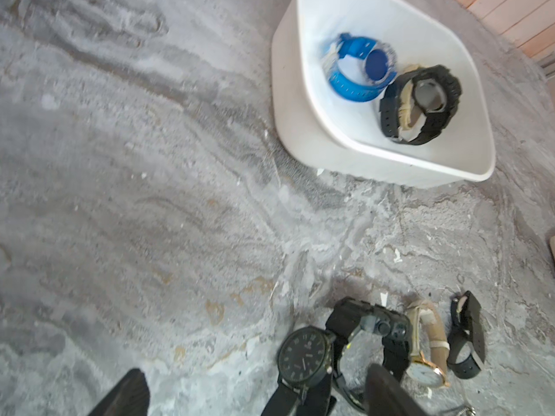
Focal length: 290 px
If you slide a sheet of paper down over the printed photo from its top edge, which of the cream watch seen at x=427, y=371 or the blue watch seen at x=366, y=49 gets hidden first? the blue watch
Turn the image a quarter turn anticlockwise: which of the cream watch seen at x=427, y=371 or the blue watch seen at x=366, y=49 is then nearer the left-hand edge? the blue watch
